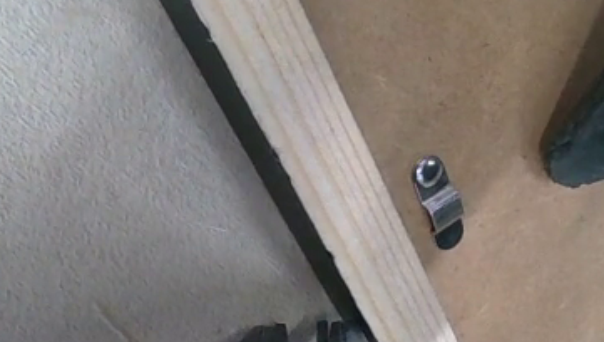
From the lens, pixel (166, 36) is about 4.8 inches away.
Pixel (370, 264) is at a depth of 5.2 inches.
Seen from the camera, pixel (42, 71) lies at a depth of 4.6 inches.
The estimated depth of pixel (109, 133) from the camera is 4.9 inches.
From the look of it, pixel (596, 282) is 7.0 inches from the camera.
The photo places pixel (313, 279) at a depth of 5.9 inches.
The range from the camera to pixel (541, 93) is 5.9 inches.
